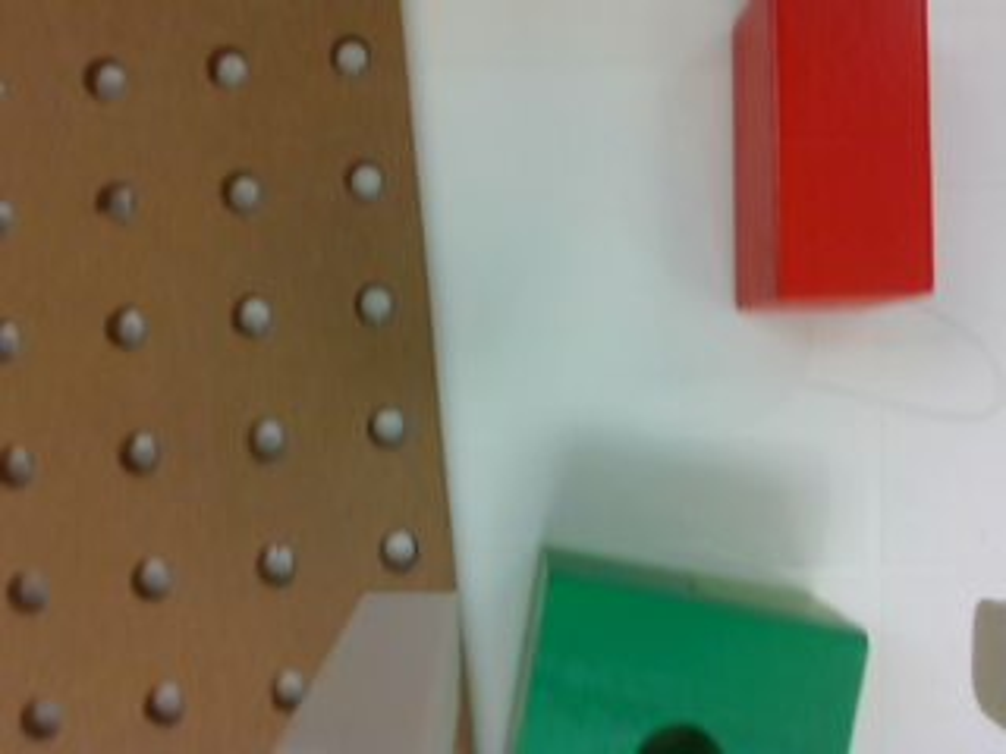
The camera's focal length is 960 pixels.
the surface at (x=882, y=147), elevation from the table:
2.8 cm
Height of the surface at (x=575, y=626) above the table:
3.0 cm
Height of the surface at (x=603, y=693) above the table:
3.0 cm
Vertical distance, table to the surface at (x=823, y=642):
3.1 cm
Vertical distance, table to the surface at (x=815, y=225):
2.8 cm
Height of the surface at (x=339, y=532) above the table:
0.0 cm
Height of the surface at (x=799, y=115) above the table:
2.8 cm
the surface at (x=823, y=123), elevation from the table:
2.8 cm
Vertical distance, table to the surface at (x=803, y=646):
3.1 cm
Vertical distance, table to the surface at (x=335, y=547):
0.0 cm
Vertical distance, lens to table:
20.1 cm
